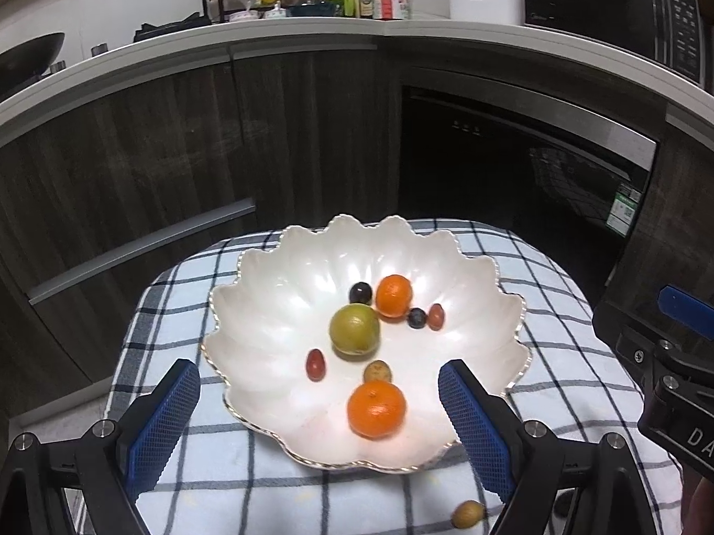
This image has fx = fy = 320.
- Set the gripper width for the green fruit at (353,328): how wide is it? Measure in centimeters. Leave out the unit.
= 4.5
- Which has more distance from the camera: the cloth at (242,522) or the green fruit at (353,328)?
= green fruit
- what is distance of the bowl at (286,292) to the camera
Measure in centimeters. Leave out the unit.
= 35.1
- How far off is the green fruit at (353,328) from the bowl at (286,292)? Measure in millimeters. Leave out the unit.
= 102
